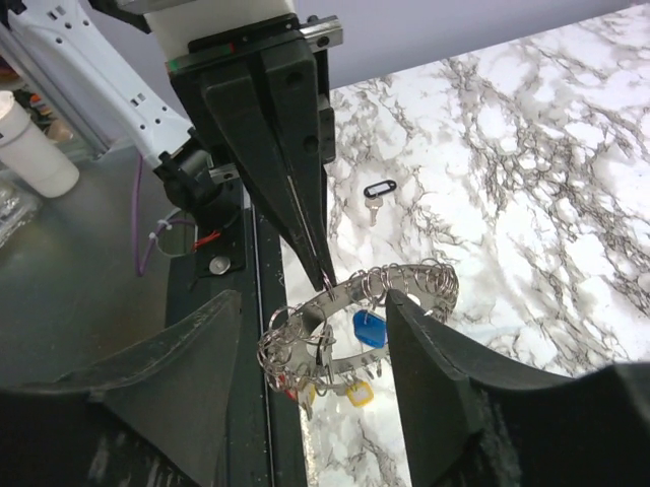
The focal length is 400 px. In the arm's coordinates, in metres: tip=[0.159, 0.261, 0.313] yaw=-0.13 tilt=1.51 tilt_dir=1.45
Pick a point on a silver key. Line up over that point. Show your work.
Silver key: pixel (373, 203)
Where the gripper would land: (377, 445)
Error right in the image ≈ 0.021 m
Error up in the image ≈ 0.309 m
Image right, in the arm's axes = (cos(yaw), sin(yaw)) = (cos(-0.13), sin(-0.13)) = (0.992, -0.130)
Image up, in the arm's axes = (-sin(yaw), cos(yaw)) = (0.130, 0.992)
Move = error right · image right + error up · image up = 0.021 · (0.992, -0.130) + 0.309 · (0.130, 0.992) = (0.061, 0.304) m
Target = tip + move = (0.159, 0.261) + (0.061, 0.304) = (0.220, 0.565) m
Length of the move = √(0.061² + 0.304²) = 0.310 m
Lined up already (within 0.02 m)? 0.310 ≥ 0.02, so no
